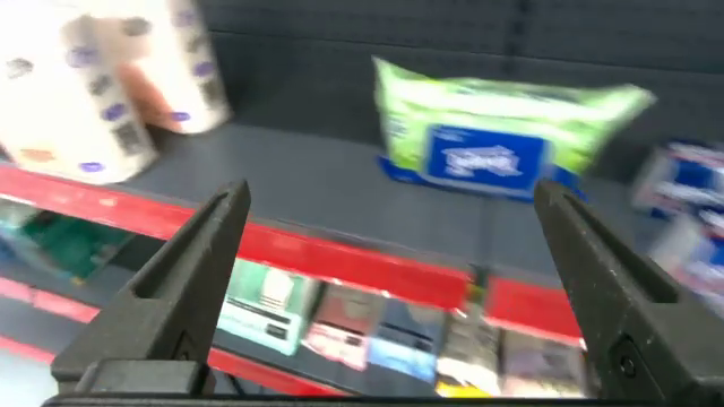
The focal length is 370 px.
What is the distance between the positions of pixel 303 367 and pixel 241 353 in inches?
4.92

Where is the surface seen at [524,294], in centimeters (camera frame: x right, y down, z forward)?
(12.8, 7.0, 28.6)

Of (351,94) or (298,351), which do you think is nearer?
(351,94)

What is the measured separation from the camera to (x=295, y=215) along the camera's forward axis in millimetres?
346

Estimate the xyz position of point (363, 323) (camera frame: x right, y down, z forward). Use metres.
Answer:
(0.007, 0.220, 0.679)

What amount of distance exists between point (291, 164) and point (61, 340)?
1.130m

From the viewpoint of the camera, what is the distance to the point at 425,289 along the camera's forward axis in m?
0.309

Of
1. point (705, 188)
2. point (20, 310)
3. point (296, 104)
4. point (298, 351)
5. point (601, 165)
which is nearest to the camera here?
point (705, 188)

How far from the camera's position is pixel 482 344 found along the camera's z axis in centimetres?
64.7

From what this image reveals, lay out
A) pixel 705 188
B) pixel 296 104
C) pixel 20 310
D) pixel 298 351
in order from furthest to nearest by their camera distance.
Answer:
pixel 20 310 → pixel 298 351 → pixel 296 104 → pixel 705 188

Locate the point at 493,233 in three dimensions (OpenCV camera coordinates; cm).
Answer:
(11.7, 2.5, 32.2)

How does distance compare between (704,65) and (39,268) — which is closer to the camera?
(704,65)

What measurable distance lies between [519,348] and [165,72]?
2.167 ft

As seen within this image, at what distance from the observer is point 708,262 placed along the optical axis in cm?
24.8

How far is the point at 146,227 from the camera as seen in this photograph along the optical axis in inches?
15.38

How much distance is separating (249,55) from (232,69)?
36mm

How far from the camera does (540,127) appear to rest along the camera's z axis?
294 millimetres

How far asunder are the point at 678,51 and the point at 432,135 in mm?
322

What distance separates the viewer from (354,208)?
0.350 meters

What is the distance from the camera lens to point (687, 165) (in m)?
0.300

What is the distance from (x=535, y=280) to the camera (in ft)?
0.924

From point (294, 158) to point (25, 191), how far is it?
0.338 meters

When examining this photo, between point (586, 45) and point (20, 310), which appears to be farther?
point (20, 310)
